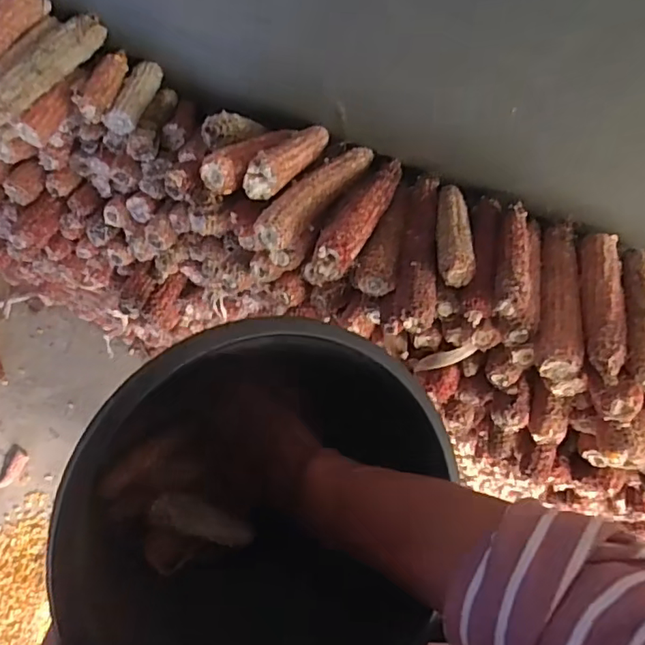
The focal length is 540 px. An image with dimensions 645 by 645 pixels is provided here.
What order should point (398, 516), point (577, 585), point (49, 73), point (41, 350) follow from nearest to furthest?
point (577, 585) → point (398, 516) → point (49, 73) → point (41, 350)

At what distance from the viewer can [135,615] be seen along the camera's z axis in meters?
0.450

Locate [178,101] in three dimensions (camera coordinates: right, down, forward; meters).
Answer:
(-0.155, -0.239, 0.587)

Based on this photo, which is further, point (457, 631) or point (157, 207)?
point (157, 207)

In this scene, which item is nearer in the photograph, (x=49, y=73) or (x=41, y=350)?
(x=49, y=73)

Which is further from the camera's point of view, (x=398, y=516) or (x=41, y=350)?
(x=41, y=350)

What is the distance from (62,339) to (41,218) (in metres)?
0.708

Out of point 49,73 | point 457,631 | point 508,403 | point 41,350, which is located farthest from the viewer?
point 41,350

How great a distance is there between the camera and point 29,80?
0.488 m

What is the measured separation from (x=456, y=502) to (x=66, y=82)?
1.669 ft

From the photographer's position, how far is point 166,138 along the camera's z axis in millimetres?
543

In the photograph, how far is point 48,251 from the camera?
660mm

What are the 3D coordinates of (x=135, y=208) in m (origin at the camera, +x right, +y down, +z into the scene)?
(-0.202, -0.123, 0.588)

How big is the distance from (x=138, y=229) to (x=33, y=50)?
18.8 centimetres

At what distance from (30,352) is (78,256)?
65.7cm

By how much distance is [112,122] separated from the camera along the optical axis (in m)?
0.512

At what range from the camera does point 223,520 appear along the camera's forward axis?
0.449 meters

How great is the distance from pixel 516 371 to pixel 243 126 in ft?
1.052

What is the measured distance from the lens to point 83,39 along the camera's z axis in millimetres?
520

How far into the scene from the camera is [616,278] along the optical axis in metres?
0.416

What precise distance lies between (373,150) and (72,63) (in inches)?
11.70

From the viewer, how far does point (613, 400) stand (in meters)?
0.366

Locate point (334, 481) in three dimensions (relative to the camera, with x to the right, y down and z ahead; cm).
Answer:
(0.8, 10.1, 34.4)
